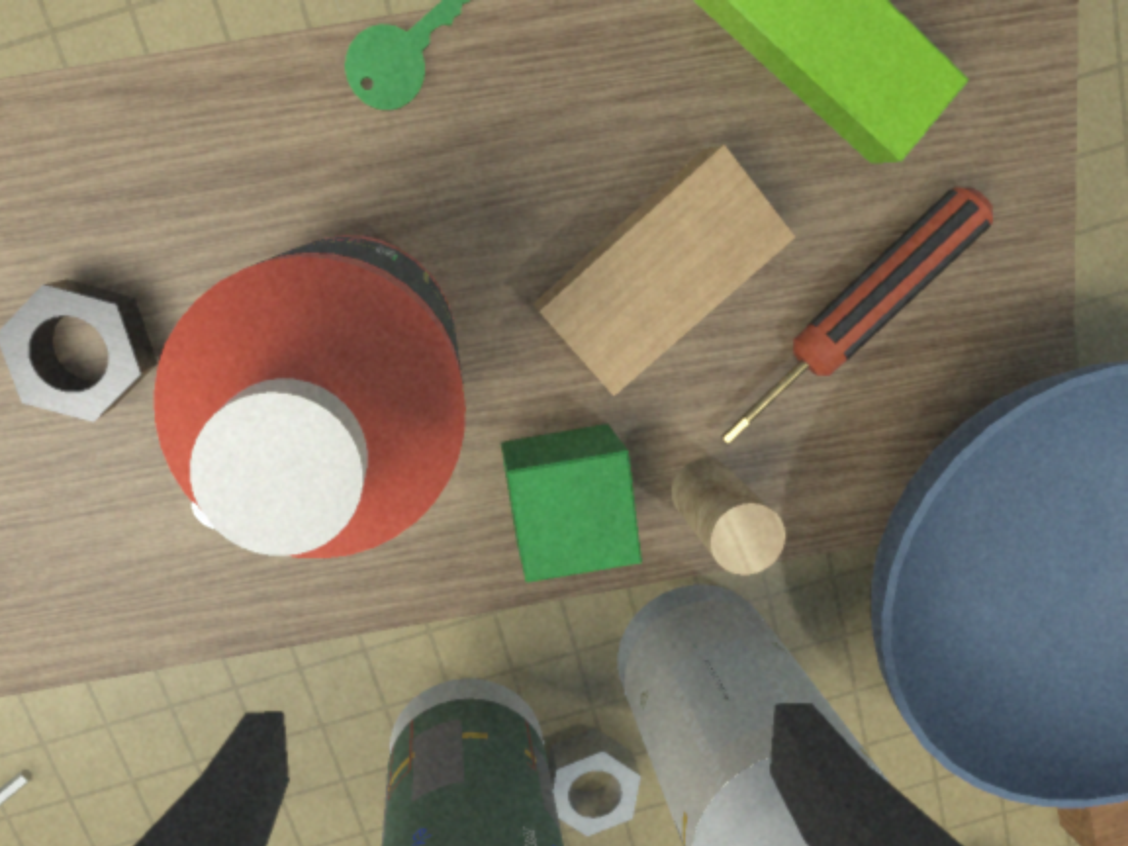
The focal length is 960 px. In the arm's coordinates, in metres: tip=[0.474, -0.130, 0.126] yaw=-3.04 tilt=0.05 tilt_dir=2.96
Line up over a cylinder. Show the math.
Cylinder: at (727, 517)
Spot straight below the gripper: (474, 421)
Gap right in the image ~ 0.075 m
Gap up in the image ~ -0.021 m
Image right, in the arm's axes = (cos(yaw), sin(yaw)) = (cos(-3.04), sin(-3.04)) = (-0.995, -0.101)
Image up, in the arm's axes = (-sin(yaw), cos(yaw)) = (0.101, -0.995)
Move = gap right * image right + gap up * image up = 0.075 * (-0.995, -0.101) + (-0.021) * (0.101, -0.995) = (-0.077, 0.013) m
Target = tip + move = (0.474, -0.130) + (-0.077, 0.013) = (0.397, -0.117) m
Length of the move = sqrt((-0.077)**2 + 0.013**2) = 0.078 m
Lined up before the move (within 0.02 m)? 0.078 >= 0.02, so no
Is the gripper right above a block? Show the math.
Block: at (572, 502)
Spot straight below the gripper: (474, 421)
Gap right in the image ~ 0.029 m
Gap up in the image ~ -0.018 m
Image right, in the arm's axes = (cos(yaw), sin(yaw)) = (cos(-3.04), sin(-3.04)) = (-0.995, -0.101)
Image up, in the arm's axes = (-sin(yaw), cos(yaw)) = (0.101, -0.995)
Move = gap right * image right + gap up * image up = 0.029 * (-0.995, -0.101) + (-0.018) * (0.101, -0.995) = (-0.031, 0.015) m
Target = tip + move = (0.474, -0.130) + (-0.031, 0.015) = (0.443, -0.115) m
Length of the move = sqrt((-0.031)**2 + 0.015**2) = 0.034 m
Lined up (within 0.02 m)? 0.034 >= 0.02, so no
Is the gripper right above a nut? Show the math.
Nut: at (44, 363)
Spot straight below the gripper: (474, 421)
Gap right in the image ~ -0.139 m
Gap up in the image ~ 0.025 m
Image right, in the arm's axes = (cos(yaw), sin(yaw)) = (cos(-3.04), sin(-3.04)) = (-0.995, -0.101)
Image up, in the arm's axes = (-sin(yaw), cos(yaw)) = (0.101, -0.995)
Move = gap right * image right + gap up * image up = -0.139 * (-0.995, -0.101) + 0.025 * (0.101, -0.995) = (0.141, -0.011) m
Target = tip + move = (0.474, -0.130) + (0.141, -0.011) = (0.615, -0.141) m
Length of the move = sqrt(0.141**2 + (-0.011)**2) = 0.141 m
Lined up (within 0.02 m)? 0.141 >= 0.02, so no
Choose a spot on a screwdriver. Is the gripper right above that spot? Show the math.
Screwdriver: at (884, 290)
Spot straight below the gripper: (474, 421)
Gap right in the image ~ 0.134 m
Gap up in the image ~ 0.045 m
Image right, in the arm's axes = (cos(yaw), sin(yaw)) = (cos(-3.04), sin(-3.04)) = (-0.995, -0.101)
Image up, in the arm's axes = (-sin(yaw), cos(yaw)) = (0.101, -0.995)
Move = gap right * image right + gap up * image up = 0.134 * (-0.995, -0.101) + 0.045 * (0.101, -0.995) = (-0.129, -0.058) m
Target = tip + move = (0.474, -0.130) + (-0.129, -0.058) = (0.345, -0.188) m
Length of the move = sqrt((-0.129)**2 + (-0.058)**2) = 0.141 m
Lined up (within 0.02 m)? 0.141 >= 0.02, so no
